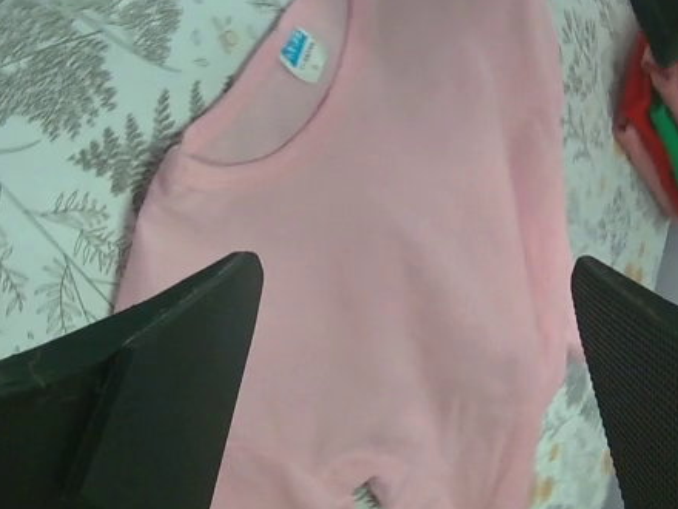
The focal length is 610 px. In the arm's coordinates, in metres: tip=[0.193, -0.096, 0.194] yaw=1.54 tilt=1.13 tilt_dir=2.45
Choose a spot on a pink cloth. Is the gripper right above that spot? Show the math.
Pink cloth: pixel (392, 184)
Going straight down, the gripper lands at: (84, 215)
Offset right in the image ≈ 0.200 m
Offset up in the image ≈ 0.004 m
Image right, in the arm's axes = (cos(yaw), sin(yaw)) = (cos(1.54), sin(1.54)) = (0.031, 1.000)
Image up, in the arm's axes = (-sin(yaw), cos(yaw)) = (-1.000, 0.031)
Move = offset right · image right + offset up · image up = 0.200 · (0.031, 1.000) + 0.004 · (-1.000, 0.031) = (0.002, 0.200) m
New position = tip + move = (0.193, -0.096) + (0.002, 0.200) = (0.195, 0.104) m
Length of the move = √(0.002² + 0.200²) = 0.200 m
Lined up (within 0.02 m)? 0.200 ≥ 0.02, so no
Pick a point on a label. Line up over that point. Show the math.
Label: pixel (302, 56)
Going straight down, the gripper lands at: (84, 215)
Offset right in the image ≈ 0.122 m
Offset up in the image ≈ 0.082 m
Image right, in the arm's axes = (cos(yaw), sin(yaw)) = (cos(1.54), sin(1.54)) = (0.031, 1.000)
Image up, in the arm's axes = (-sin(yaw), cos(yaw)) = (-1.000, 0.031)
Move = offset right · image right + offset up · image up = 0.122 · (0.031, 1.000) + 0.082 · (-1.000, 0.031) = (-0.078, 0.125) m
New position = tip + move = (0.193, -0.096) + (-0.078, 0.125) = (0.115, 0.029) m
Length of the move = √((-0.078)² + 0.125²) = 0.147 m
Lined up before moving (within 0.02 m)? 0.147 ≥ 0.02, so no
